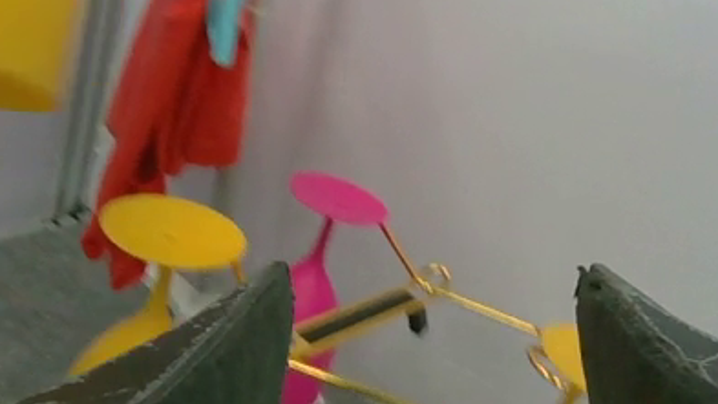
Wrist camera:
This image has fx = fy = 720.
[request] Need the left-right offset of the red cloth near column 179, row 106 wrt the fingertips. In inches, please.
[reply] 7.2 in to the left, approximately.
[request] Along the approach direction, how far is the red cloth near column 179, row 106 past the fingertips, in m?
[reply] Estimated 0.289 m.
